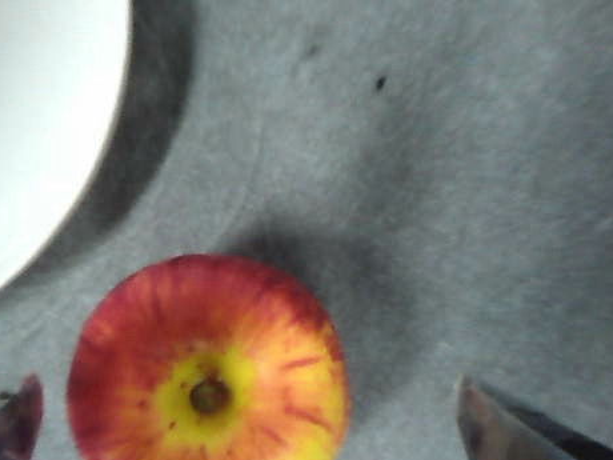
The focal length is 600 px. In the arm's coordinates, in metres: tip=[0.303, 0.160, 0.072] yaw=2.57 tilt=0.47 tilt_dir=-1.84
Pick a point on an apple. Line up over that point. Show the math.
Apple: at (208, 394)
Going straight down, the gripper lands at: (252, 391)
Offset right in the image ≈ -0.011 m
Offset up in the image ≈ -0.002 m
Image right, in the arm's axes = (cos(yaw), sin(yaw)) = (cos(2.57), sin(2.57)) = (-0.841, 0.541)
Image up, in the arm's axes = (-sin(yaw), cos(yaw)) = (-0.541, -0.841)
Move = offset right × image right + offset up × image up = -0.011 × (-0.841, 0.541) + (-0.002) × (-0.541, -0.841) = (0.010, -0.004) m
Goal = tip + move = (0.303, 0.160) + (0.010, -0.004) = (0.313, 0.156) m
Length of the move = √(0.010² + (-0.004)²) = 0.011 m
Lined up before the move (within 0.02 m)? 0.011 < 0.02, so yes
